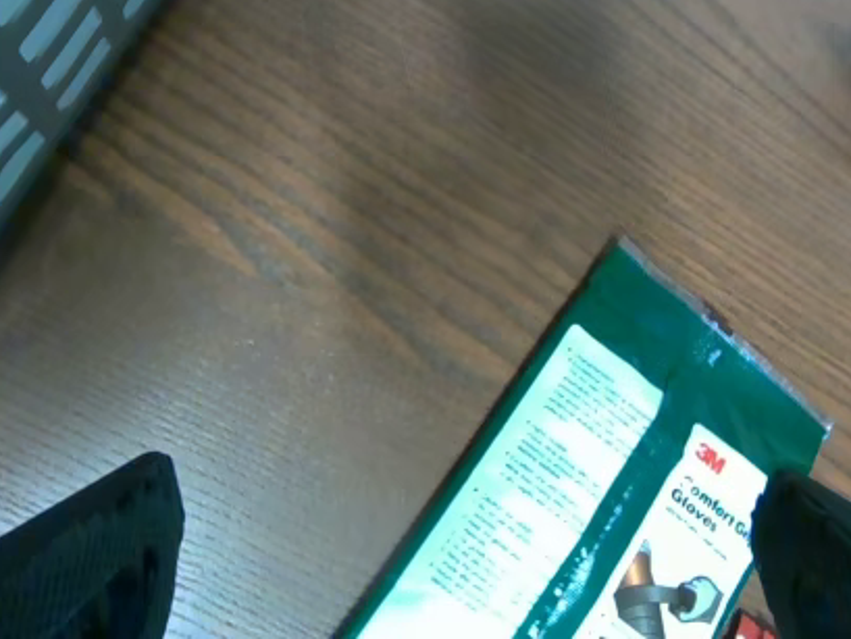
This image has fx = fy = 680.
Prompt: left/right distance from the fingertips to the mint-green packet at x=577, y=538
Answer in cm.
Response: 4.1 right

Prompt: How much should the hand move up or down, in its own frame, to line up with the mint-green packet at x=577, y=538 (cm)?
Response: 14.3 down

